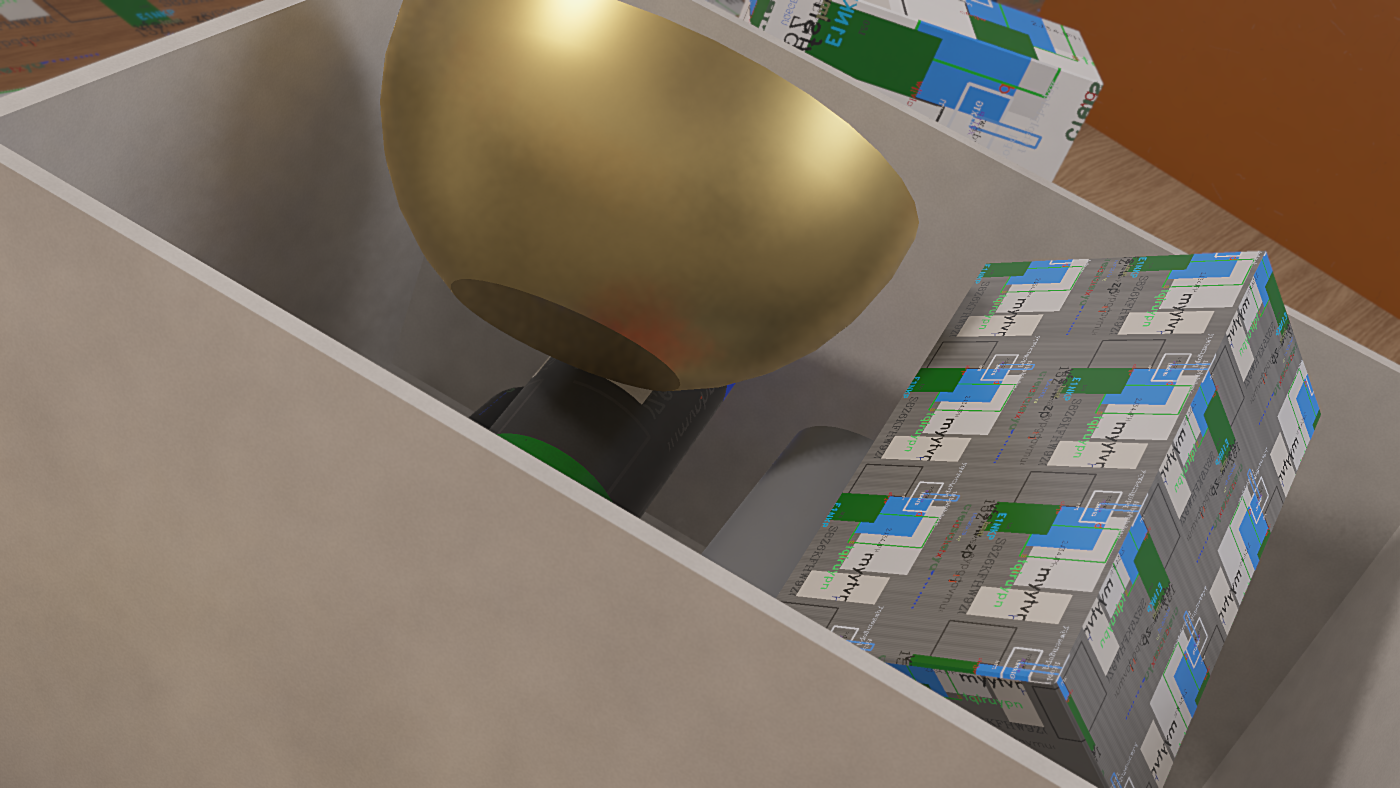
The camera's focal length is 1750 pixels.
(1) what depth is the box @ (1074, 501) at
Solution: 18.3 inches
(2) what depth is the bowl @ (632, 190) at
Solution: 18.9 inches
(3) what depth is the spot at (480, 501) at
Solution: 15.8 inches
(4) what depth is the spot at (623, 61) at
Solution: 18.6 inches
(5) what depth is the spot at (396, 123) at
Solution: 20.5 inches
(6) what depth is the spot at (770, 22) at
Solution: 30.2 inches
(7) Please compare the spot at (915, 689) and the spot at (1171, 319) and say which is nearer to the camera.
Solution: the spot at (915, 689)
